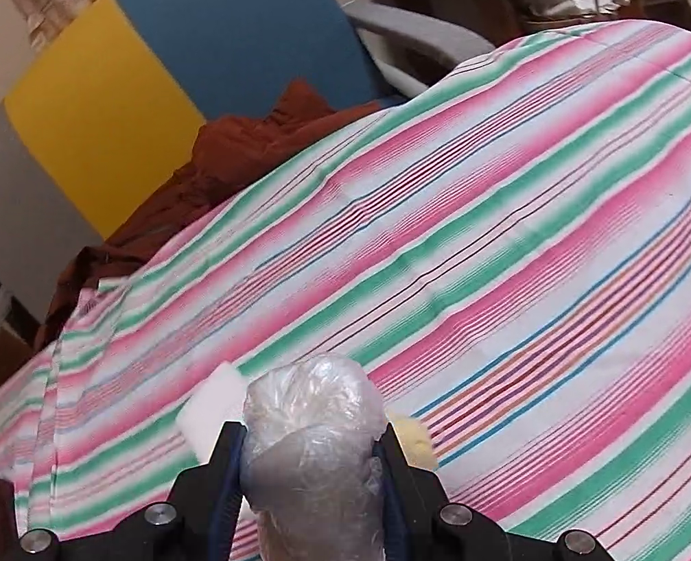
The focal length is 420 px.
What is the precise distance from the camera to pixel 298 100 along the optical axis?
65.2cm

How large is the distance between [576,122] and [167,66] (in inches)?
30.28

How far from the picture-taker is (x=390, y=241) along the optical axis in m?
0.291

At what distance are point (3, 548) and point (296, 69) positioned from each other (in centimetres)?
91.1

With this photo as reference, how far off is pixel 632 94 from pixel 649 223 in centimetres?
15.5

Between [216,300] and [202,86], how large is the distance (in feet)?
2.065

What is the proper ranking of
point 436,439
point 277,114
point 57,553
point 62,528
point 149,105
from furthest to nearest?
point 149,105, point 277,114, point 62,528, point 436,439, point 57,553

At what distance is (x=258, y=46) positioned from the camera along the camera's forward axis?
0.754 m

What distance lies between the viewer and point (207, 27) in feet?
2.339

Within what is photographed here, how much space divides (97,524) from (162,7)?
88.9 centimetres

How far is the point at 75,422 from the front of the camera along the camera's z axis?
1.060 ft

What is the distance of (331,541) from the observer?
0.087m

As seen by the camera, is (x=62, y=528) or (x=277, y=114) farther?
(x=277, y=114)

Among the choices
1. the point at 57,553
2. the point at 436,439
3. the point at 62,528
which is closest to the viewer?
the point at 57,553

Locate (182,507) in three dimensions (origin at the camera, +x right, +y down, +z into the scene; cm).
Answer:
(-3.4, 4.7, 7.4)

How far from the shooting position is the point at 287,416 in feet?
0.349

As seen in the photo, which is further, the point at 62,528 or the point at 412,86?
the point at 412,86

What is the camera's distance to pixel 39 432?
0.339m

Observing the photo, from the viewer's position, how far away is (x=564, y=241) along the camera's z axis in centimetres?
22.9

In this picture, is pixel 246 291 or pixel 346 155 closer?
pixel 246 291

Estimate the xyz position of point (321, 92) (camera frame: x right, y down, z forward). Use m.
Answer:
(-0.043, -0.396, 0.827)

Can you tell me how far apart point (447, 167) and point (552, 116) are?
103 millimetres

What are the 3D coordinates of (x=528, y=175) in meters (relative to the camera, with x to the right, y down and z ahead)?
(0.129, -0.075, 0.272)
